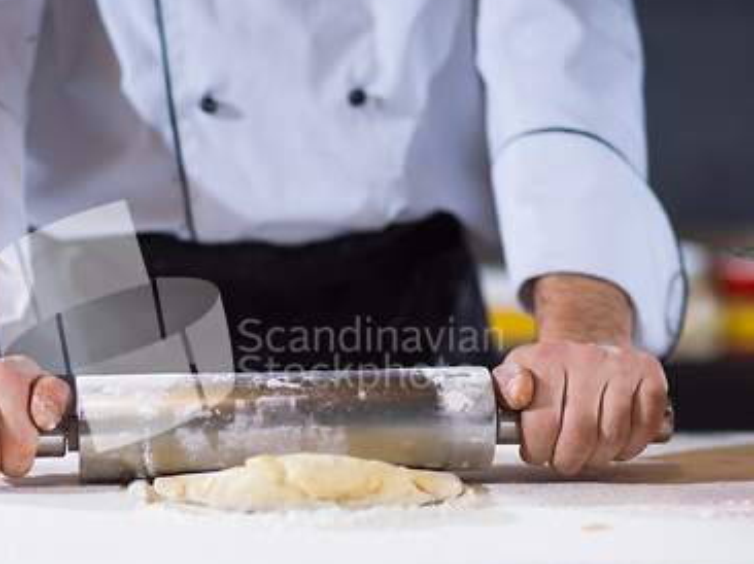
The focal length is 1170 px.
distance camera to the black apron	86.1 cm.
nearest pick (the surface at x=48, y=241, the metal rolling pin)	The metal rolling pin.
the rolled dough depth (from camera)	57.5 cm.
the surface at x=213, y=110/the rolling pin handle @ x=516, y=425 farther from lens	The surface at x=213, y=110.
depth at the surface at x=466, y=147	87.4 cm.
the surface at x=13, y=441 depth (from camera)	59.4 cm.
